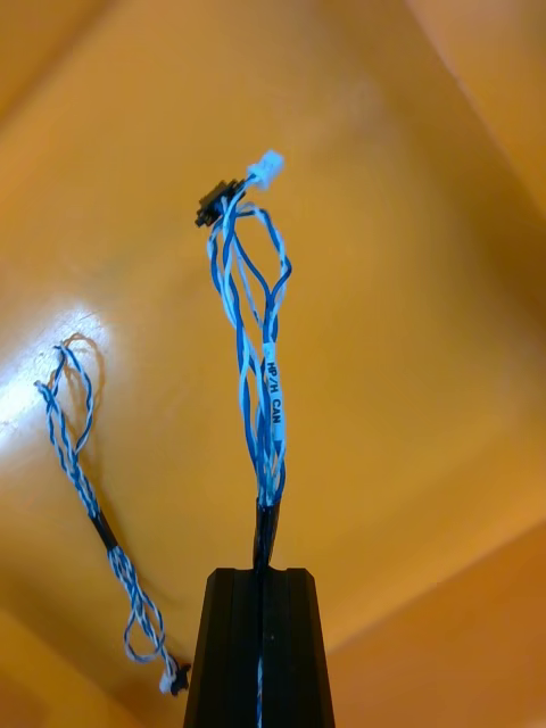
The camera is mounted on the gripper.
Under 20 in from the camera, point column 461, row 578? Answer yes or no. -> Yes
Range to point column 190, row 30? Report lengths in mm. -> Roughly 151 mm.
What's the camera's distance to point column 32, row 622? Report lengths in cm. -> Somewhere near 22.6 cm.
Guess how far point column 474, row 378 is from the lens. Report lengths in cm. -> The camera is 18.3 cm from point column 474, row 378.
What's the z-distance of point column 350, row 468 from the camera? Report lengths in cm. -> Roughly 19.6 cm.
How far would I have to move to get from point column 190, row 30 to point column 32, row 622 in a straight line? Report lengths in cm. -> My estimate is 27.3 cm.
